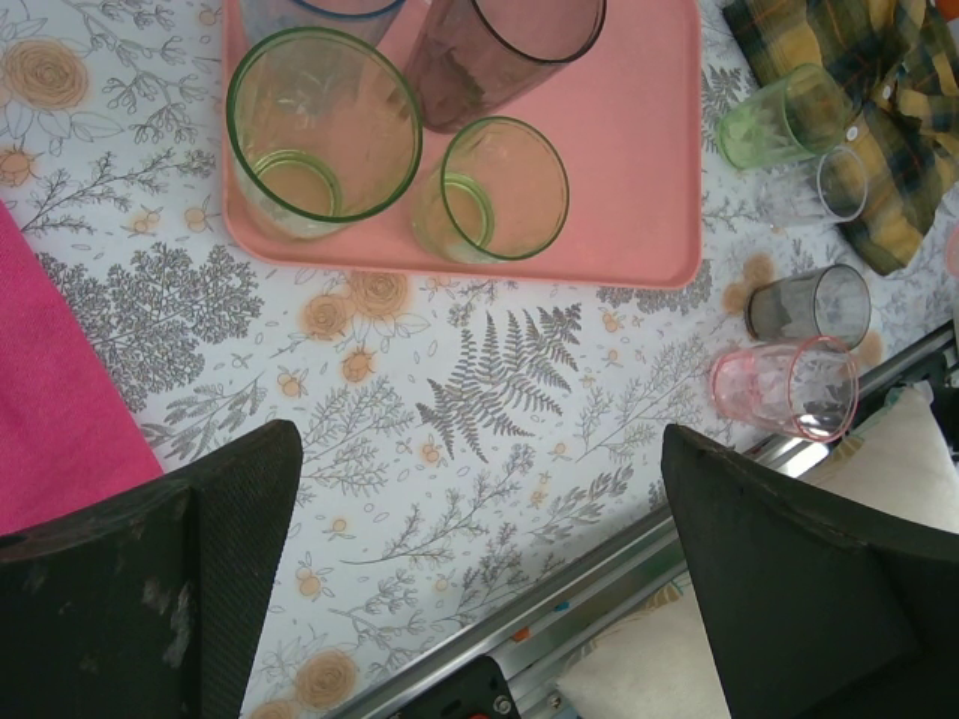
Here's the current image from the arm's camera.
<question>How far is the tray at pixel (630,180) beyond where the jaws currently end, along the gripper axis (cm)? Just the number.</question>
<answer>34.8</answer>
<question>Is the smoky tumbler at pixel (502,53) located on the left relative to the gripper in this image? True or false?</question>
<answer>false</answer>
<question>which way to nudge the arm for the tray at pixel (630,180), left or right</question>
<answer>right</answer>
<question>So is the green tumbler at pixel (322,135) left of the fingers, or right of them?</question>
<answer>left</answer>
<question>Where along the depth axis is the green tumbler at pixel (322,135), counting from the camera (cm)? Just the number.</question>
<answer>34.8</answer>
